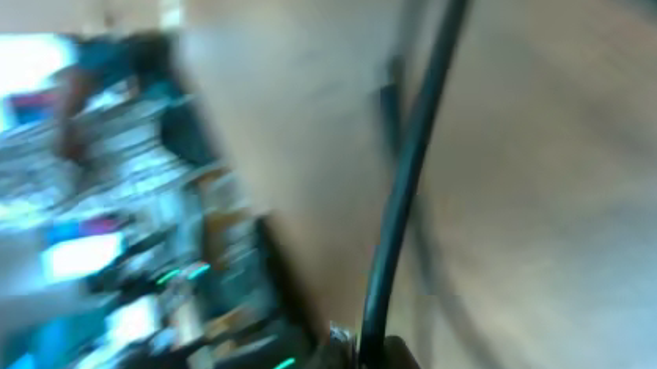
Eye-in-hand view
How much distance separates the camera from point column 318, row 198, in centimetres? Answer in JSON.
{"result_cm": 30.1}

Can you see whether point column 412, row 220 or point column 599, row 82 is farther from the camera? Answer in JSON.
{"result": "point column 412, row 220"}

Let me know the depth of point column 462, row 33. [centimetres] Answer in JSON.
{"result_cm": 16.4}

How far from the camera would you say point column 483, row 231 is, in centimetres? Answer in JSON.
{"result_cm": 17.5}

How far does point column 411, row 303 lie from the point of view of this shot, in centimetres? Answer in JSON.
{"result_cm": 23.0}

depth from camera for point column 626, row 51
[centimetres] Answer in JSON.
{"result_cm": 11.5}

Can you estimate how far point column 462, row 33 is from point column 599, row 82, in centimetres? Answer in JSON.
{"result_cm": 5.3}

